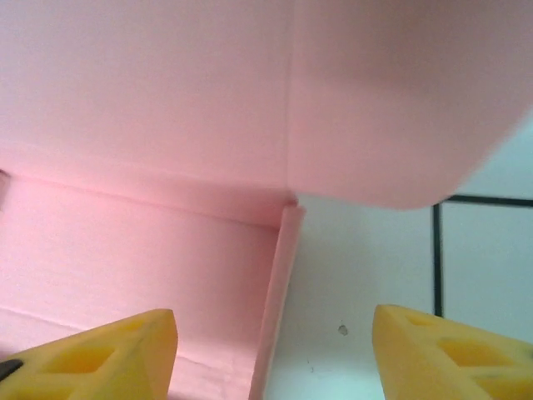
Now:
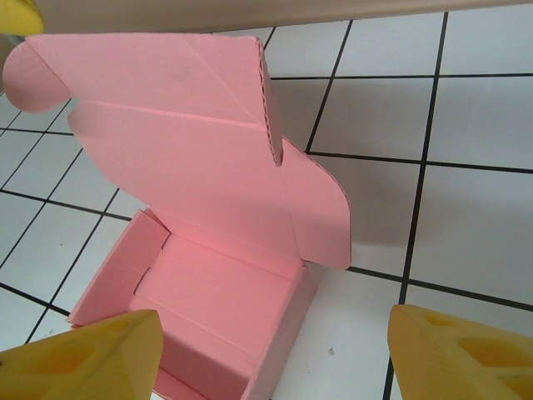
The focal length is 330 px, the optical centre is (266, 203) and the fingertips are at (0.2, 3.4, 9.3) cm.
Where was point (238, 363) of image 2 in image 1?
[186, 383]
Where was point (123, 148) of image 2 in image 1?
out of view
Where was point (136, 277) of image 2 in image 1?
out of view
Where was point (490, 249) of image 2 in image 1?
out of view
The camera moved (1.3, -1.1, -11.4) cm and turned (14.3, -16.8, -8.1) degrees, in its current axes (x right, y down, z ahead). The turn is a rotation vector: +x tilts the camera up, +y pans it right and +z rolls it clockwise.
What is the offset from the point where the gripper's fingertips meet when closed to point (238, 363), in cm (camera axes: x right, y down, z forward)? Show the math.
Match in image 1: (186, 383)
Lens distortion: small
Corrected for the turn = (186, 383) rotated by (-14.3, 16.8, 8.1) degrees = (245, 489)
Shift in y = 489 - 363 = 126 px
Pixels from centre = 489 - 203 = 286 px
Depth = (focal length × move down - pixels from centre × move ahead) / shift = (330 × (-1.1) - 286 × (-11.4)) / 126 = (-363 - (-3260.4)) / 126 = 2897.4 / 126 = 23.0 cm
Right of the camera ≈ -1.9 cm
Down from the camera ≈ 11.3 cm
From the fingertips = (right, down, depth) - fingertips = (-1.9, 11.3, 23.0) - (0.2, 3.4, 9.3) = (-2.1, 7.9, 13.7) cm
Between the fingers? no
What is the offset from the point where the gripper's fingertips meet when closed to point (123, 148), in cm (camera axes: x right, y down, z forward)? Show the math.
Match in image 1: out of view, so can't triangulate
Estimated depth ≈ 20.1 cm
Right of the camera = (x - centre x) × depth / focal length = (123 - 266) × 20.1 / 330 = -8.7 cm
Down from the camera = (y - centre y) × depth / focal length = (148 - 203) × 20.1 / 330 = -3.4 cm
From the fingertips = (right, down, depth) - fingertips = (-8.7, -3.4, 20.1) - (0.2, 3.4, 9.3) = (-8.9, -6.8, 10.8) cm
Between the fingers? no
